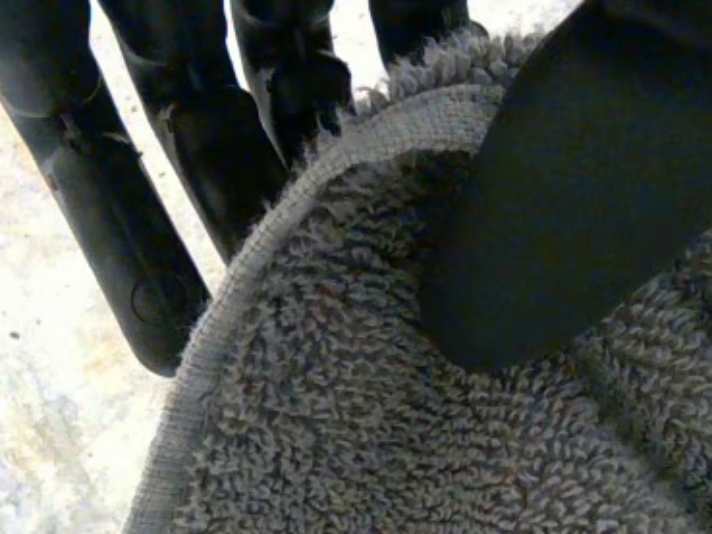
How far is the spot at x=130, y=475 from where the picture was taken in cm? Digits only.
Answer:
66.9
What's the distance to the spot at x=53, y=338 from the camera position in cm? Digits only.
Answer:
67.1
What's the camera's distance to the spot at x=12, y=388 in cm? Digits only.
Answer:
66.9
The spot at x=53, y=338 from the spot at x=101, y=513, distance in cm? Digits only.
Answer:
16.1
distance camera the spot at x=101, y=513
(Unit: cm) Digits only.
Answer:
66.3
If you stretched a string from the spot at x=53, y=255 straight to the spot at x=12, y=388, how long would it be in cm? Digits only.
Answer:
12.2
